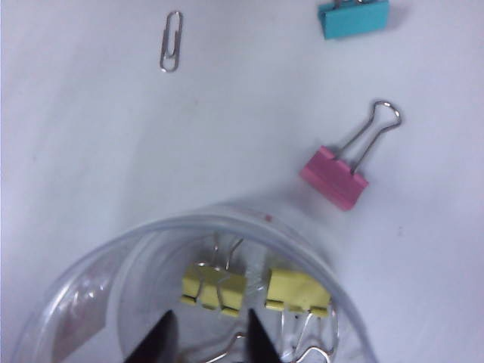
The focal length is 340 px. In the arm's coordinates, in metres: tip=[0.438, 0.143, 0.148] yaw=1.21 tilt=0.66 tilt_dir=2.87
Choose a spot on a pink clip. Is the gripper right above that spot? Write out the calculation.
Pink clip: pixel (335, 178)
Going straight down, the gripper lands at: (234, 279)
Error right in the picture ≈ 0.041 m
Error up in the picture ≈ 0.043 m
Picture right, in the arm's axes = (cos(yaw), sin(yaw)) = (cos(1.21), sin(1.21)) = (0.353, 0.936)
Picture up, in the arm's axes = (-sin(yaw), cos(yaw)) = (-0.936, 0.353)
Move = error right × picture right + error up × picture up = 0.041 × (0.353, 0.936) + 0.043 × (-0.936, 0.353) = (-0.026, 0.054) m
Goal = tip + move = (0.438, 0.143) + (-0.026, 0.054) = (0.412, 0.197) m
Length of the move = √((-0.026)² + 0.054²) = 0.060 m
Lined up (within 0.02 m)? 0.060 ≥ 0.02, so no
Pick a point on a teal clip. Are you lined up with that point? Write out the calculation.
Teal clip: pixel (354, 16)
Going straight down, the gripper lands at: (234, 279)
Error right in the picture ≈ 0.048 m
Error up in the picture ≈ 0.109 m
Picture right, in the arm's axes = (cos(yaw), sin(yaw)) = (cos(1.21), sin(1.21)) = (0.353, 0.936)
Picture up, in the arm's axes = (-sin(yaw), cos(yaw)) = (-0.936, 0.353)
Move = error right × picture right + error up × picture up = 0.048 × (0.353, 0.936) + 0.109 × (-0.936, 0.353) = (-0.085, 0.083) m
Goal = tip + move = (0.438, 0.143) + (-0.085, 0.083) = (0.353, 0.226) m
Length of the move = √((-0.085)² + 0.083²) = 0.119 m
Lined up (within 0.02 m)? 0.119 ≥ 0.02, so no
